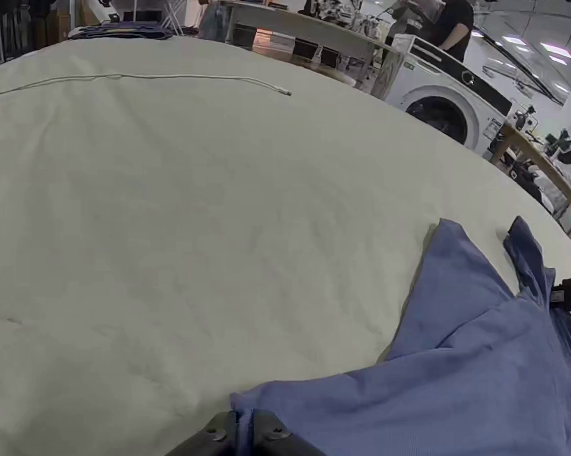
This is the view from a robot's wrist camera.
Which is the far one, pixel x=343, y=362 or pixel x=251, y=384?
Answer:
pixel x=343, y=362
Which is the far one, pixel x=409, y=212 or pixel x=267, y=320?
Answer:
pixel x=409, y=212
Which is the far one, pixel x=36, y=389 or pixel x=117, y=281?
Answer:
pixel x=117, y=281
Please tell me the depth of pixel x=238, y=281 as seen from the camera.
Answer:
17.3 cm
